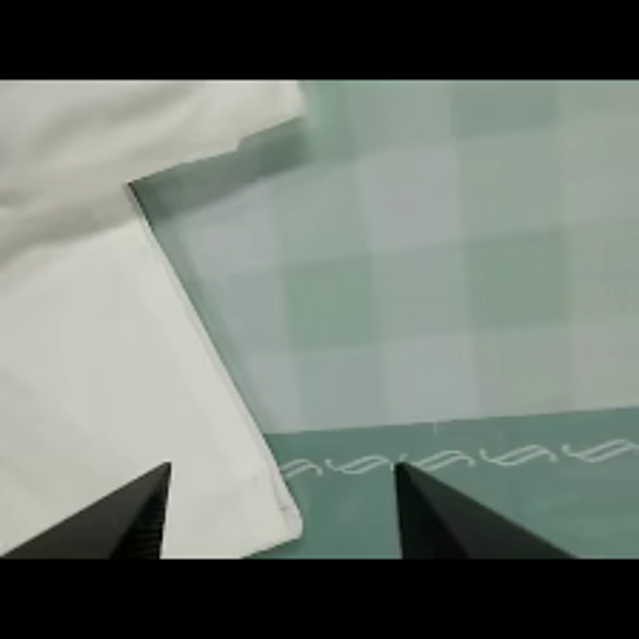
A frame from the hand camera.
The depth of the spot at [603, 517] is 30 cm.
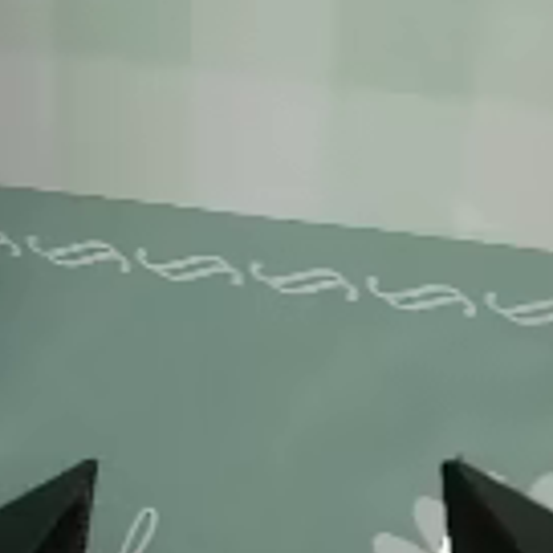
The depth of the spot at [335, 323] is 30 cm.
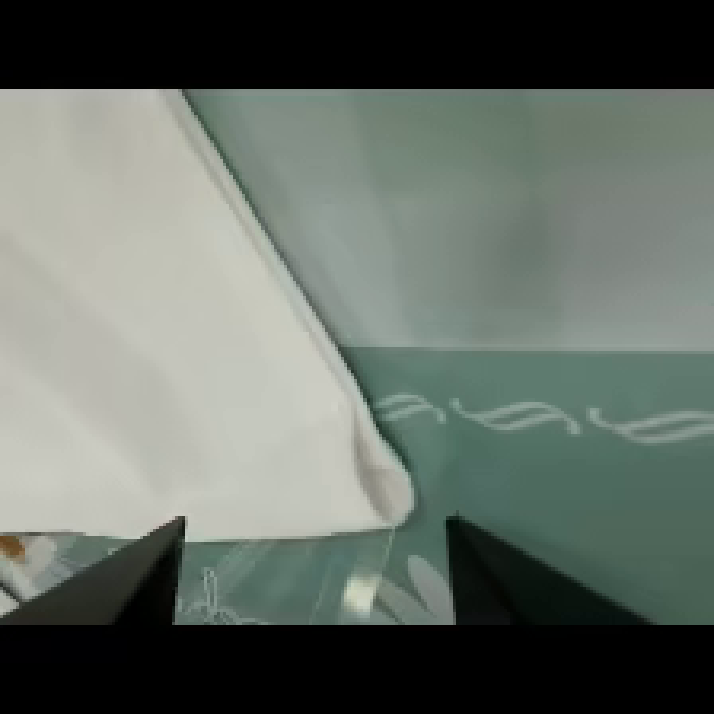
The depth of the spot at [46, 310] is 28 cm.
